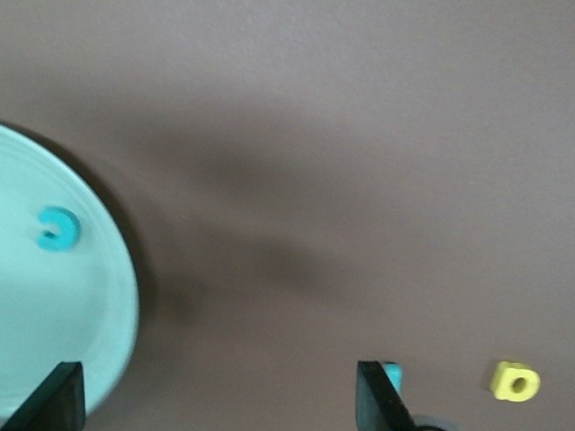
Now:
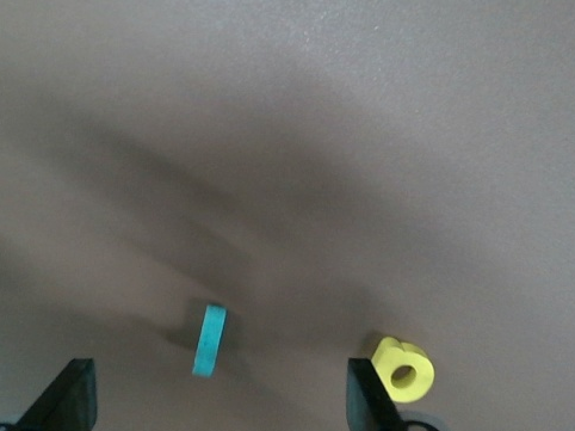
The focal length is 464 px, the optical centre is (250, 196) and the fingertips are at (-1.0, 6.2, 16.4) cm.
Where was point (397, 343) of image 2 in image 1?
[510, 363]
